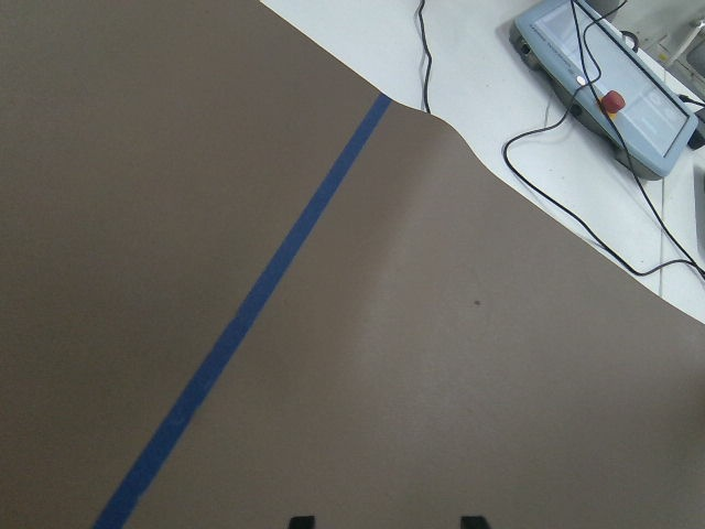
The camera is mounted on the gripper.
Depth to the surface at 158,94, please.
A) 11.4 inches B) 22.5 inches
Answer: A
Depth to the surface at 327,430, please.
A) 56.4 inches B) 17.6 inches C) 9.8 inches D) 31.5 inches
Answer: C
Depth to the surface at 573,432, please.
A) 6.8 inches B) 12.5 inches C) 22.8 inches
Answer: B
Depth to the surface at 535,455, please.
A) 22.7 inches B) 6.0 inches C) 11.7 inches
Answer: C
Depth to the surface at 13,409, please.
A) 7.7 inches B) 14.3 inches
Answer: A
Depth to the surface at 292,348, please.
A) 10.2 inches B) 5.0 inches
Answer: A
